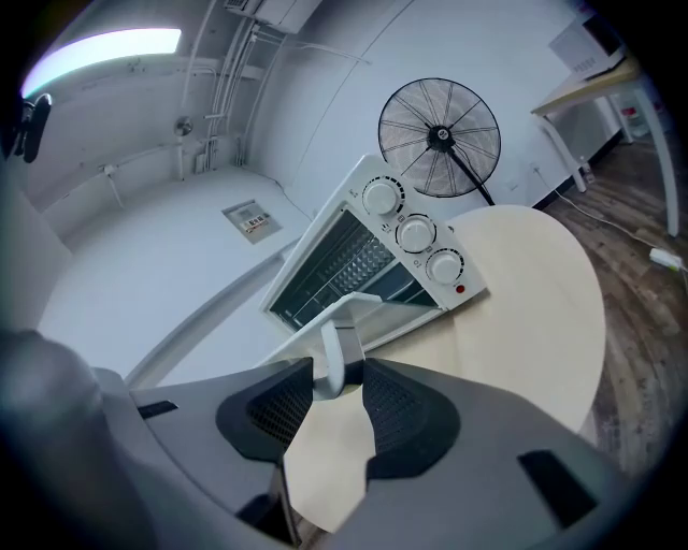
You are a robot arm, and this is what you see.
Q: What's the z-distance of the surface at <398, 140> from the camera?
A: roughly 82.4 cm
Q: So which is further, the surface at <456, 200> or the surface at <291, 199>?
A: the surface at <291, 199>
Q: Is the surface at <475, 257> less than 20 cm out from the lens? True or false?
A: false
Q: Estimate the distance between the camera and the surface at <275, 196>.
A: roughly 184.4 cm
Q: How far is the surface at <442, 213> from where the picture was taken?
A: roughly 127.2 cm
